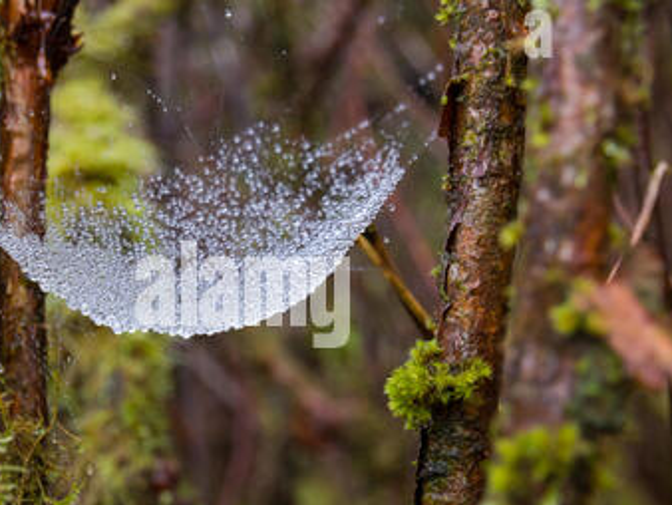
What's the actual width across the brown stem at (396, 281)?
0.4 cm
Actual length of the clump of bright green moss at (432, 384), please.
(A) 6.2 cm (B) 1.4 cm (C) 2.9 cm
(C)
Which is at less depth: the clump of bright green moss at (432, 384) or the brown stem at (396, 281)?
(A) the clump of bright green moss (B) the brown stem
(A)
